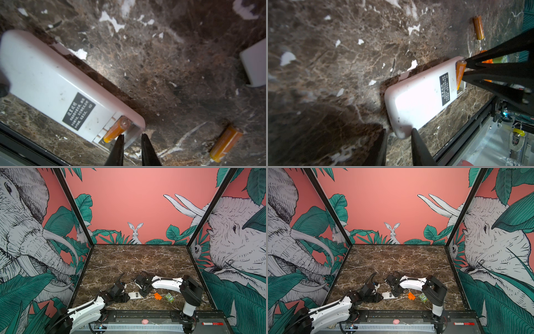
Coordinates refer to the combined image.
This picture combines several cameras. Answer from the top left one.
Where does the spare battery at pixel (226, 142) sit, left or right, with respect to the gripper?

right

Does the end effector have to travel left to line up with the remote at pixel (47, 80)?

yes

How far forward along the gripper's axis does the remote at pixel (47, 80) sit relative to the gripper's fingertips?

7mm

